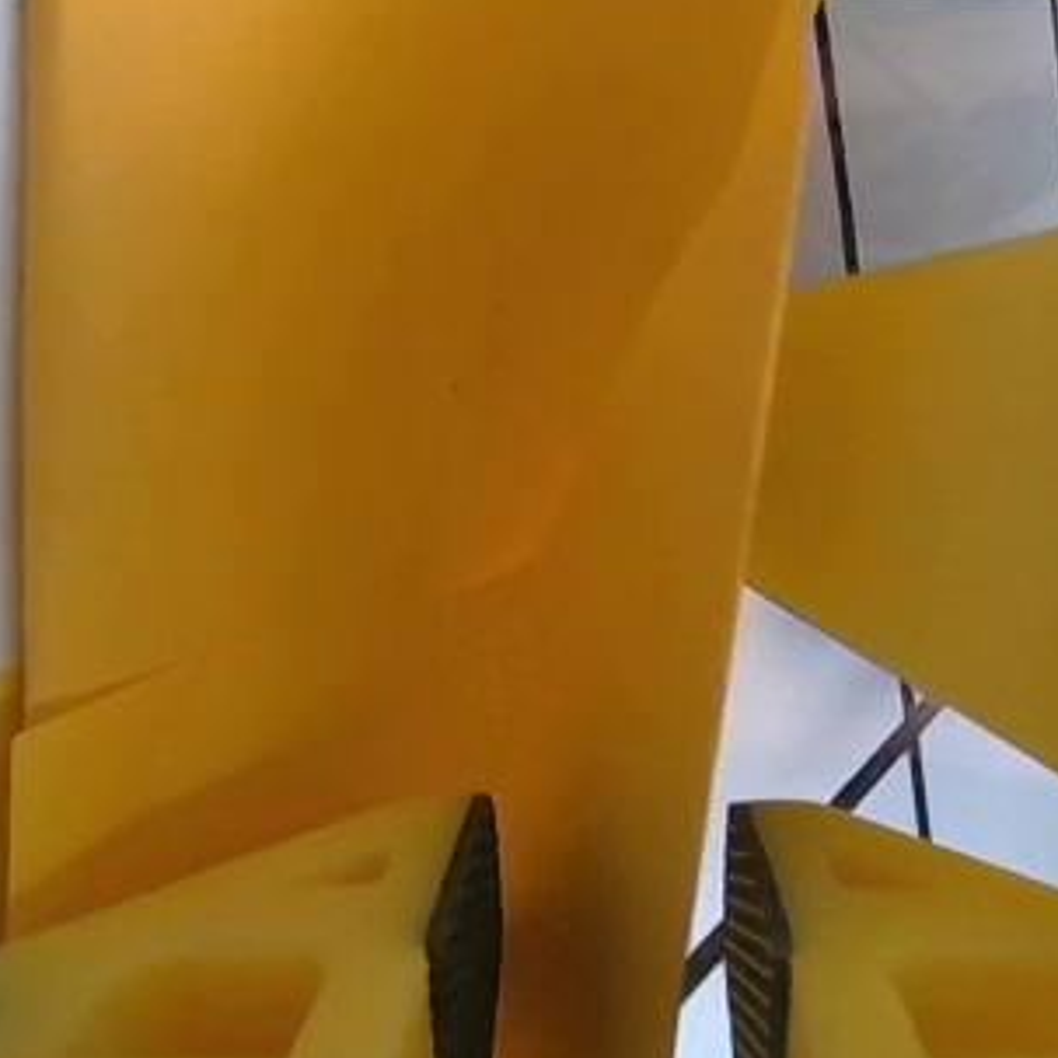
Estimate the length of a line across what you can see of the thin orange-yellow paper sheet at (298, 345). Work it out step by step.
Physical size: about 4.5 cm
Opposite edges: (25, 342), (768, 352)
Size in the image = sqrt((768 - 25)^2 + (352 - 342)^2) = 743 px
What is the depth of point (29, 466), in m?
0.083
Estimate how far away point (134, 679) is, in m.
0.089
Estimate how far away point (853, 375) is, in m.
0.081
